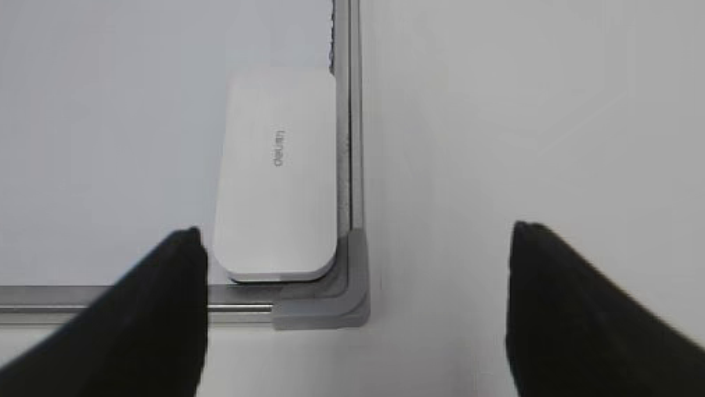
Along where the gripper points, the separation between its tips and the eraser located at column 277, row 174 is 22 cm.
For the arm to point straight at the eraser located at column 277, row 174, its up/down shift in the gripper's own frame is 10 cm down.
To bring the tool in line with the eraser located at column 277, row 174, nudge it left.
